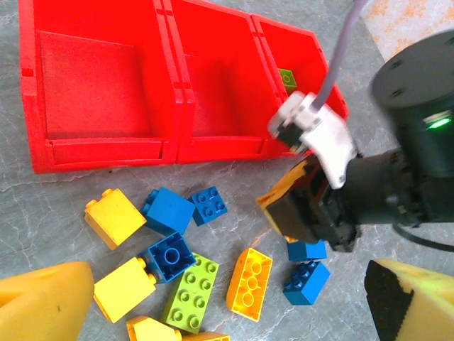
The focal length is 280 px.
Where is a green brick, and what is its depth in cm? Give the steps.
Pixel: (191, 290)
Edge pixels: (173, 286), (209, 298)
Span in the image = sqrt((209 - 173)^2 + (298 - 286)^2) = 38 px
Physical span ≈ 3.5 cm
Distance from the camera = focal length * physical span / span in the image = 280 * 3.5 / 38 = 25.8 cm
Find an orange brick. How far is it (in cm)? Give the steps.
Pixel: (250, 273)
Edge pixels: (241, 314), (256, 250)
Span in the image = sqrt((256 - 241)^2 + (314 - 250)^2) = 66 px
Physical span ≈ 6.4 cm
Distance from the camera = focal length * physical span / span in the image = 280 * 6.4 / 66 = 27.2 cm
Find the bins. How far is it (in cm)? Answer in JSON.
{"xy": [176, 145], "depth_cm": 27.1}
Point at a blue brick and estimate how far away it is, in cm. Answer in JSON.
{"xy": [168, 211], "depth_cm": 25.7}
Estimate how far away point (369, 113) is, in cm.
57.0
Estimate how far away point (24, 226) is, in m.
0.226
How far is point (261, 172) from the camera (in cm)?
37.0
